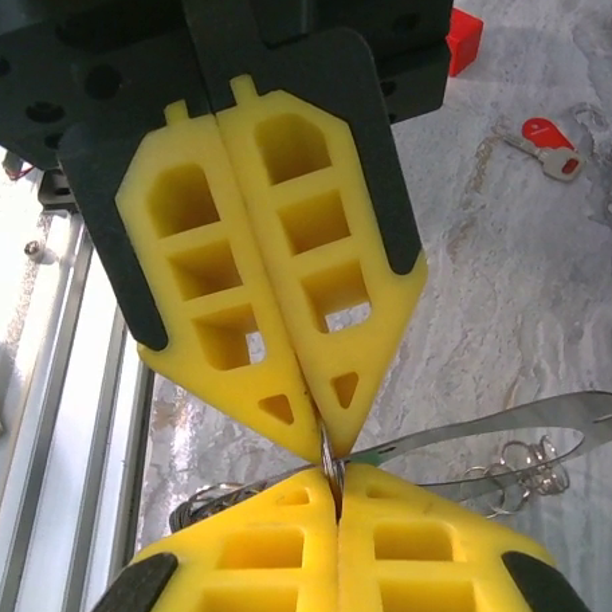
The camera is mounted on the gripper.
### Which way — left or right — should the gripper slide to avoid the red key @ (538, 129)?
left

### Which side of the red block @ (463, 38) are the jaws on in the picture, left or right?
left

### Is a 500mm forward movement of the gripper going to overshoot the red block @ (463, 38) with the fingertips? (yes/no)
yes

